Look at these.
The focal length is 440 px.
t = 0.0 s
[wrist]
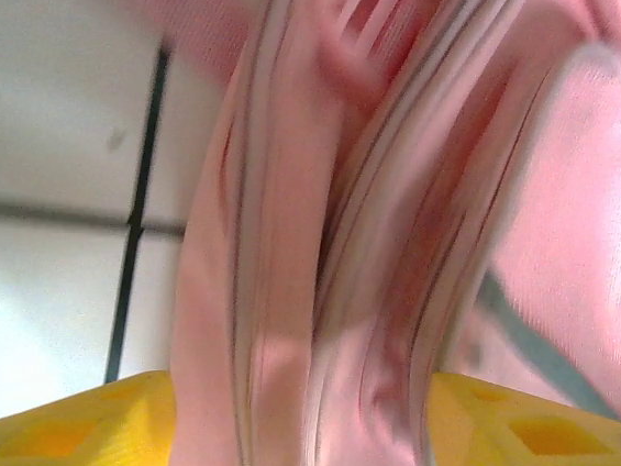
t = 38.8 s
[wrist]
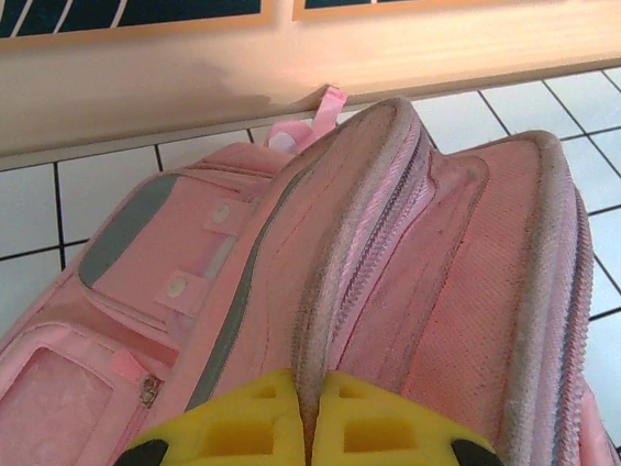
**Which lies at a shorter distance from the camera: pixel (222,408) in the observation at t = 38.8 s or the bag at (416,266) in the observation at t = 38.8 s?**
Closer: pixel (222,408) in the observation at t = 38.8 s

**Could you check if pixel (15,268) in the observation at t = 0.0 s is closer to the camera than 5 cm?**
no

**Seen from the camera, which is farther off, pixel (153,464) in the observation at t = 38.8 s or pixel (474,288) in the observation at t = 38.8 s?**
I'd go with pixel (474,288) in the observation at t = 38.8 s.

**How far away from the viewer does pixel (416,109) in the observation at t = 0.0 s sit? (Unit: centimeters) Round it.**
I'd estimate 13 cm.

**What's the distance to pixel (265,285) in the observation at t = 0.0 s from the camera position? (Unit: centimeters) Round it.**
It's about 13 cm away.

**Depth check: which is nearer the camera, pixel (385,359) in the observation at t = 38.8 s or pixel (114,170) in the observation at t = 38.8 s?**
Closer: pixel (385,359) in the observation at t = 38.8 s

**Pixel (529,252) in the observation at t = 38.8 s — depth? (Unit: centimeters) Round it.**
Approximately 10 cm.

